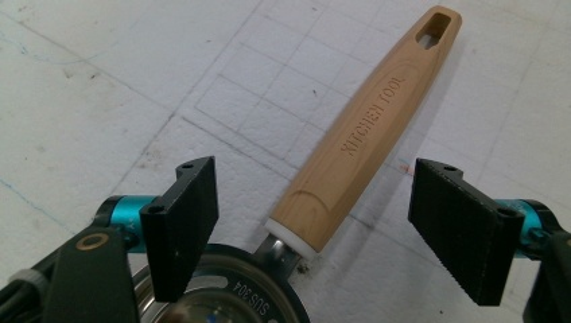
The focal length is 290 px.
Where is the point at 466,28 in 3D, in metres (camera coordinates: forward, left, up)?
(0.136, -0.085, 0.062)

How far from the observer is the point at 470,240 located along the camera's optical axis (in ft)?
0.222

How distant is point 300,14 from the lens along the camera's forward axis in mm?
143

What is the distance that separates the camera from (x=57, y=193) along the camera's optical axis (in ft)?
0.398

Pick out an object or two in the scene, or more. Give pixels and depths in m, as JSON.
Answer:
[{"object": "handle", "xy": [364, 137], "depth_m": 0.102}]

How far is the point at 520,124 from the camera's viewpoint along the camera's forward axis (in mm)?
120

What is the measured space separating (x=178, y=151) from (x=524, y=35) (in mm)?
164

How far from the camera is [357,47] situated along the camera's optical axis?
5.34 inches

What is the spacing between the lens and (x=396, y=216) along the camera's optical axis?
111mm

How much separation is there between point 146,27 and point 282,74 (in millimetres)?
75

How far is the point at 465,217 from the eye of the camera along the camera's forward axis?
0.227 ft

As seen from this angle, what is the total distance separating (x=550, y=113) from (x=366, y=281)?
0.340ft

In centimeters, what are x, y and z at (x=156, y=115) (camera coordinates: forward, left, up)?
(13.0, 5.8, 2.1)

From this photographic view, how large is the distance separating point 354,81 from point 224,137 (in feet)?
0.206

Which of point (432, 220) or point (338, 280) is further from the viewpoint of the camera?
point (338, 280)

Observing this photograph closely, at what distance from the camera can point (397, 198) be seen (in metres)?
0.113

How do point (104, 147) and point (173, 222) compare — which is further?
point (104, 147)

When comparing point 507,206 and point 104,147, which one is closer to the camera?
point 507,206
